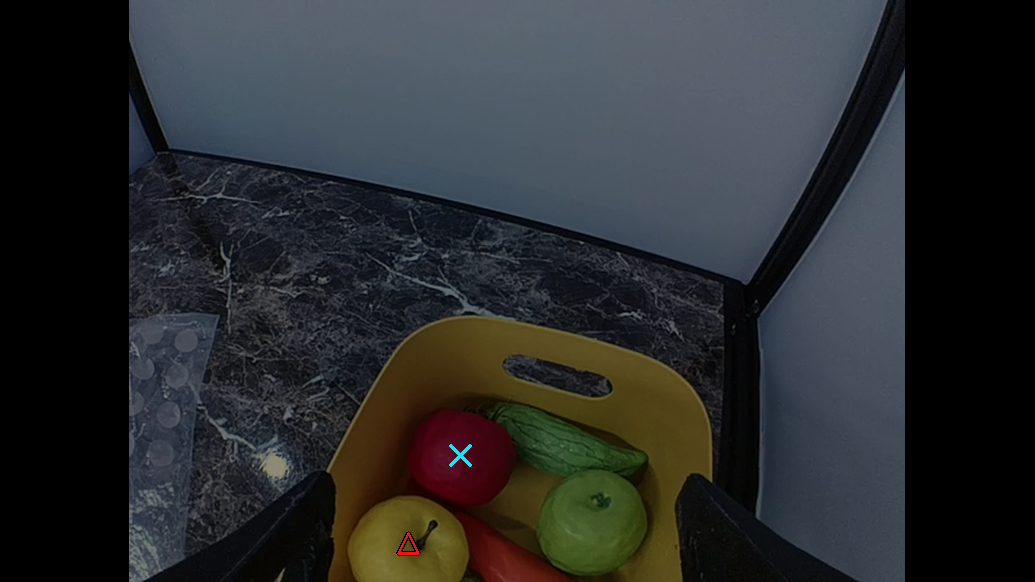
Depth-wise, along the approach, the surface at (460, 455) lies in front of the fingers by 12.0 cm.
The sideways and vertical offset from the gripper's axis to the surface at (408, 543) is 5.7 cm left and 13.4 cm down.
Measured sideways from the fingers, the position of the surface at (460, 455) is 3.0 cm left.
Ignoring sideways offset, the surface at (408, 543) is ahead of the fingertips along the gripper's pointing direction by 6.2 cm.
